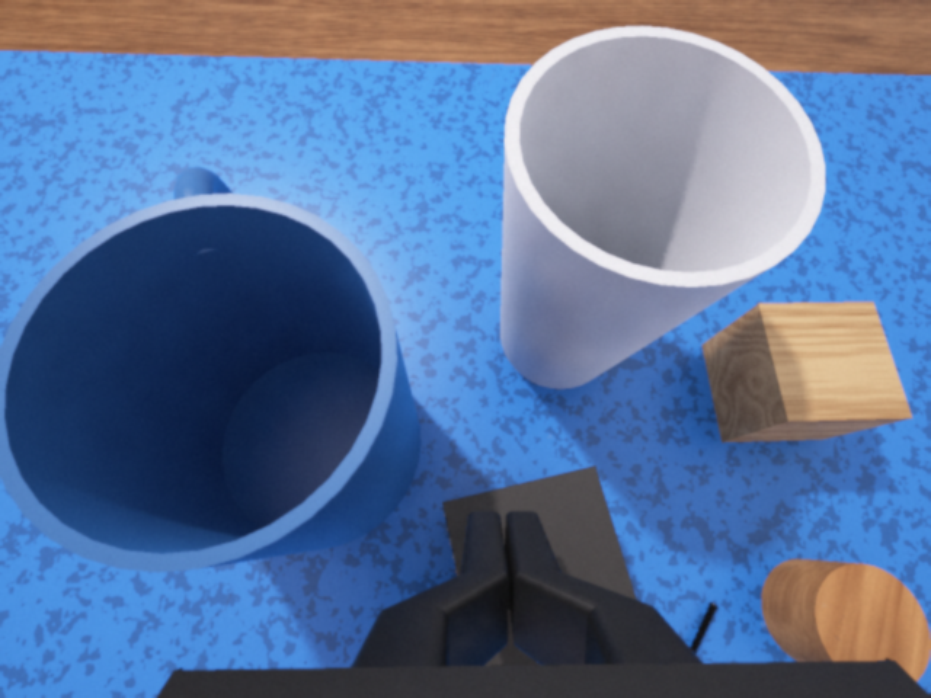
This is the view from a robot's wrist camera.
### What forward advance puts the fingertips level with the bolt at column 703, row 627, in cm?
3.6cm ahead.

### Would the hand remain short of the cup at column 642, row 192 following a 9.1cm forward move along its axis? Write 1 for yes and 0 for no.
0

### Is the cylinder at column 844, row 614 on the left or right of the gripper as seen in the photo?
Right, no doubt.

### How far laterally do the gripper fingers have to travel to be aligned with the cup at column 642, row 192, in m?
Around 0.048m to the right.

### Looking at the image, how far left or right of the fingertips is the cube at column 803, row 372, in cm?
From here, 10.5cm to the right.

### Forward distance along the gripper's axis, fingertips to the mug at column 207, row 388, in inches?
Approx. 2.1in.

